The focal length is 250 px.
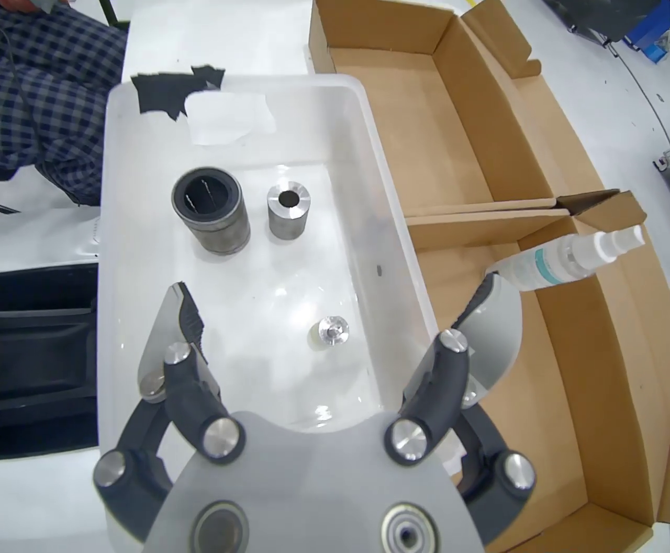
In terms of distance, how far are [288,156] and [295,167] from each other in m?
0.01

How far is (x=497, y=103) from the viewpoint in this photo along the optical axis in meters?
0.29

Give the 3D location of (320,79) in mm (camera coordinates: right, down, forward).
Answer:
(-3, -160, 206)

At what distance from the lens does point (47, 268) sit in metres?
0.42

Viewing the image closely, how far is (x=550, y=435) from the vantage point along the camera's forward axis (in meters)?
0.24

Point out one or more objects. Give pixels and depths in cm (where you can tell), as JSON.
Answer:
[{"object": "steel bush", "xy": [288, 210], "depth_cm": 21.9}, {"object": "dark bearing sleeve", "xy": [212, 210]}]

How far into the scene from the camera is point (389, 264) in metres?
0.19

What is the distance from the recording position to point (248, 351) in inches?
9.05

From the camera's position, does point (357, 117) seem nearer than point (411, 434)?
No

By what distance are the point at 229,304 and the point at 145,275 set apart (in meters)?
0.08

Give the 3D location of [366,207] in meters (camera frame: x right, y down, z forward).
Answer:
(0.036, -0.053, 0.220)

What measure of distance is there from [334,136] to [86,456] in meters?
0.59

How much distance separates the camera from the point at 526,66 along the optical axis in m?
0.41

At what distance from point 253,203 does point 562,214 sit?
32.8 cm

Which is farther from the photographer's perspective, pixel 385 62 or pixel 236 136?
pixel 385 62

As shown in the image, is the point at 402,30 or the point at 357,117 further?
the point at 402,30

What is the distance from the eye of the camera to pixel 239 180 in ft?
0.90

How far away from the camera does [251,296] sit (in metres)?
0.24
